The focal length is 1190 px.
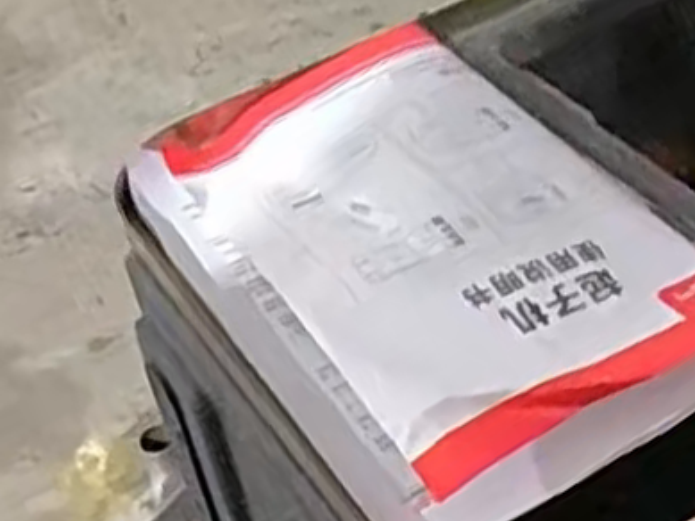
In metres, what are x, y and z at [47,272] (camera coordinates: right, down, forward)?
(-0.323, 0.012, 1.315)

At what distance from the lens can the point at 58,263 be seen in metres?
1.325

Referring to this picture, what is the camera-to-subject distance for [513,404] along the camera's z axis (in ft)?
1.053

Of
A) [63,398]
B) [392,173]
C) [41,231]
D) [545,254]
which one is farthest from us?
[41,231]

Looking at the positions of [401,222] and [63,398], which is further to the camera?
[63,398]

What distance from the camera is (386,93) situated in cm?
44.0

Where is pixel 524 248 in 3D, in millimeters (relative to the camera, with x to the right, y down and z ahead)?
(55, -4, 364)

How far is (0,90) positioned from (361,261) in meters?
1.229

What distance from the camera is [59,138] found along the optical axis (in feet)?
4.818

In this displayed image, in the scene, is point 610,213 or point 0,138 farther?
point 0,138

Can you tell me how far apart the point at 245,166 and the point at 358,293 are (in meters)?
0.098

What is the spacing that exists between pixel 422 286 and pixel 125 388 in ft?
2.941

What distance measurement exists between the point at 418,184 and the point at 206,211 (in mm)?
80

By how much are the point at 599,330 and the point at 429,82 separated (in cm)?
14.2

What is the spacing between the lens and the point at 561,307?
34.6 centimetres

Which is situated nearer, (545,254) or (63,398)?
(545,254)

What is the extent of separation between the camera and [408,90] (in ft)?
1.445

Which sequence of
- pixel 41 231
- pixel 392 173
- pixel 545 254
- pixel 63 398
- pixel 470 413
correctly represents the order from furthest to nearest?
pixel 41 231 > pixel 63 398 > pixel 392 173 > pixel 545 254 > pixel 470 413

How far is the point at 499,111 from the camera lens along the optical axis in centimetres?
42.7

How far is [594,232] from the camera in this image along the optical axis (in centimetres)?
37.2

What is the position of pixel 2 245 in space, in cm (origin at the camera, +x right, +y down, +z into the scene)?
(-38.6, -1.7, 137.4)

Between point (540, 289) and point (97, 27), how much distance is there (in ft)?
4.716

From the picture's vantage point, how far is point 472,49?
49.1 cm
